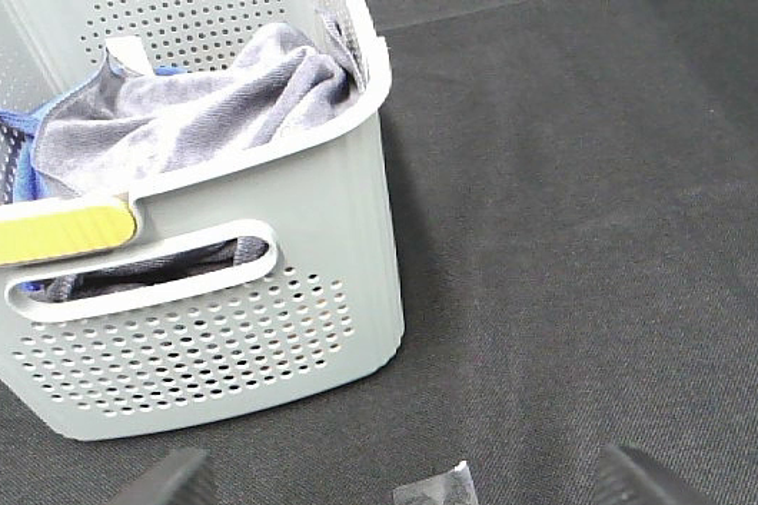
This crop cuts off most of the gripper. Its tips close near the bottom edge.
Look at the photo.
Prompt: Is the TCP nearer the crumpled grey towel at 205,106 or the basket at 235,328?
Response: the basket

